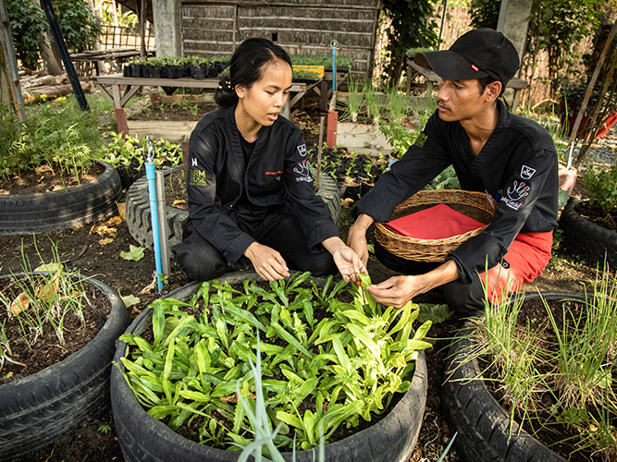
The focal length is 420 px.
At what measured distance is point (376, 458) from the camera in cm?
121

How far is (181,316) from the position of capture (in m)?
1.72

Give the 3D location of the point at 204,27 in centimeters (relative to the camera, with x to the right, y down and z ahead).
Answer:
(-210, -413, 856)

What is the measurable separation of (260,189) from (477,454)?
1.53 m

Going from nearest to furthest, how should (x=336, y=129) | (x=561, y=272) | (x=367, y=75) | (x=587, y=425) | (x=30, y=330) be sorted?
1. (x=587, y=425)
2. (x=30, y=330)
3. (x=561, y=272)
4. (x=336, y=129)
5. (x=367, y=75)

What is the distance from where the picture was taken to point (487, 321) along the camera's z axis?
1488 mm

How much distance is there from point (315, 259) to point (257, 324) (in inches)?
22.8

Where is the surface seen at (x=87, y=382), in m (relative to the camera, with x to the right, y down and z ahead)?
(-0.78, 0.54, 1.50)

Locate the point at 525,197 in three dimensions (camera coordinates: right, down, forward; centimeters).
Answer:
(92, -14, 179)

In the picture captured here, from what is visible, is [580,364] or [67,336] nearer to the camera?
[580,364]

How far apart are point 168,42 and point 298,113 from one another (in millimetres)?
3402

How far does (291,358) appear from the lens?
1.54 m

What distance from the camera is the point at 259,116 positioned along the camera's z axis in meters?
1.94

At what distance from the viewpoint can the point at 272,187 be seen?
229 cm

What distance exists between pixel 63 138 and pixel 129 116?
2.51 meters

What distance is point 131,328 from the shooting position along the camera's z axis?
161 centimetres

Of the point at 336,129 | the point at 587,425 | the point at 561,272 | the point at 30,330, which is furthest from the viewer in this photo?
the point at 336,129

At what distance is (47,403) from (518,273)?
1977 mm

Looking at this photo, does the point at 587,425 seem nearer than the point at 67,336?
Yes

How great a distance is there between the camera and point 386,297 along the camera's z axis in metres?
1.59

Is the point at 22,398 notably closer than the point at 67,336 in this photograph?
Yes

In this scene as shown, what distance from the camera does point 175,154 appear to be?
152 inches

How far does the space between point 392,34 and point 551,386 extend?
910 centimetres
